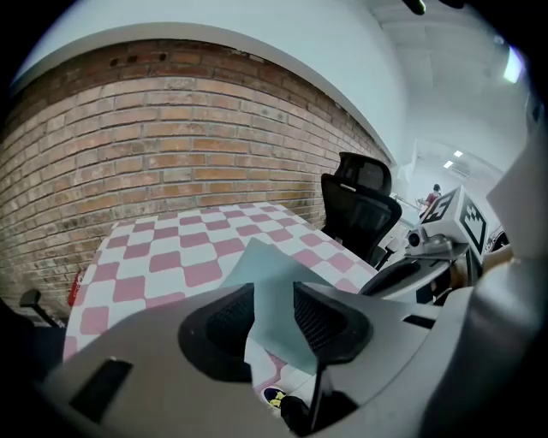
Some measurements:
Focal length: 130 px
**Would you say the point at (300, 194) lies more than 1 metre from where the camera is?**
No.

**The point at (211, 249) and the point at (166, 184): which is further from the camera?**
point at (166, 184)

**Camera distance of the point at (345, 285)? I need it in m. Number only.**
0.283

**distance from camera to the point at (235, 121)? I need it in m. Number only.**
0.439

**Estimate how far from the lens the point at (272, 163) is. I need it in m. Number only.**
0.627

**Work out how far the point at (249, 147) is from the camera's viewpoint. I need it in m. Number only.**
0.527

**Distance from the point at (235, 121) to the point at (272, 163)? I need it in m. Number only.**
0.269

